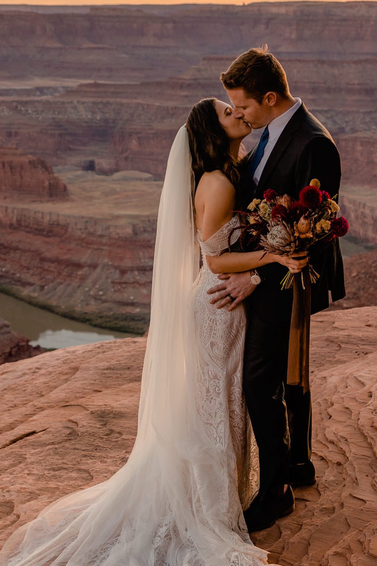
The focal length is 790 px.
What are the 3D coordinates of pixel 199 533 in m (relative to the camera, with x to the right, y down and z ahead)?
(0.05, 1.14, 3.62)

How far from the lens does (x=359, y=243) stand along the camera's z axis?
52.4 metres

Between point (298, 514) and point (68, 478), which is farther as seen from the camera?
point (68, 478)

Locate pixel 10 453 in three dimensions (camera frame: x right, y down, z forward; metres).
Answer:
(-1.24, 1.19, 5.61)

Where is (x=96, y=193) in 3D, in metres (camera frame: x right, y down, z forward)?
(-5.87, -5.73, 51.20)

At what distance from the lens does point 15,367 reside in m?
9.75

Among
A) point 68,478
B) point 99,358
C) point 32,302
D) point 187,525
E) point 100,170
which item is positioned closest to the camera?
point 187,525

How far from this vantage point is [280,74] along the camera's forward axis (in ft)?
11.5

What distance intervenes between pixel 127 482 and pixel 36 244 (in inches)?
1523

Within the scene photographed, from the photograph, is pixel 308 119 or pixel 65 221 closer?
pixel 308 119

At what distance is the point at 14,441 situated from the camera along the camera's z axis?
6.00 meters

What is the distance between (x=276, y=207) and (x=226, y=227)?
14.5 inches

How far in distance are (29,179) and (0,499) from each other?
144 feet

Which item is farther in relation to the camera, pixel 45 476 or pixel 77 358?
pixel 77 358

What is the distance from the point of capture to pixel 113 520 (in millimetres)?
3715

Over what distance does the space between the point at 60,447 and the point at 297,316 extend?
8.45 ft

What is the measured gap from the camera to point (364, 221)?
55130mm

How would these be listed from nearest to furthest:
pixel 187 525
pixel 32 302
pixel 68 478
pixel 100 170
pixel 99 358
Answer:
pixel 187 525 < pixel 68 478 < pixel 99 358 < pixel 32 302 < pixel 100 170

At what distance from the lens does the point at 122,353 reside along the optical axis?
9208 mm

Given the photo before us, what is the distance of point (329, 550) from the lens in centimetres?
359

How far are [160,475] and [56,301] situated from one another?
107 feet

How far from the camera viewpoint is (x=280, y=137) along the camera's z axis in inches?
144

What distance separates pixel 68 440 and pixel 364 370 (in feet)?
9.18
